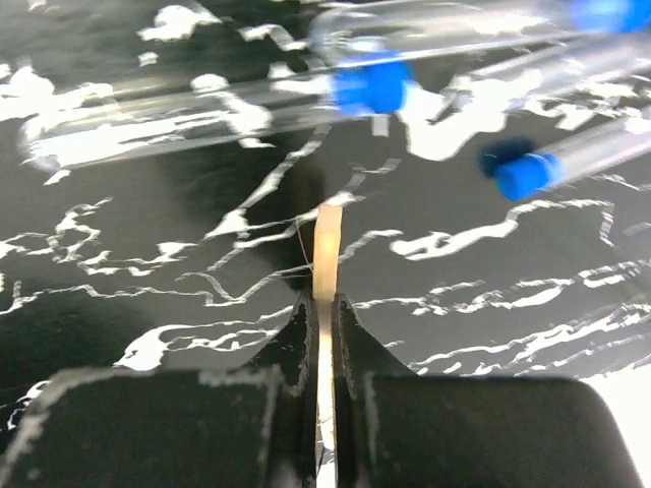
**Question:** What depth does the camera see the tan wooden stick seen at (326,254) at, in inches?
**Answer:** Somewhere near 4.5 inches.

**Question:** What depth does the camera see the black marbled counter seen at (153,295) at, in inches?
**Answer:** Somewhere near 5.3 inches.

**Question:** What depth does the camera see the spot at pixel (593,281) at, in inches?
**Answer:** Somewhere near 8.3 inches.

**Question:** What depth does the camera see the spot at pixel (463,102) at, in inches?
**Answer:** Somewhere near 4.5 inches.

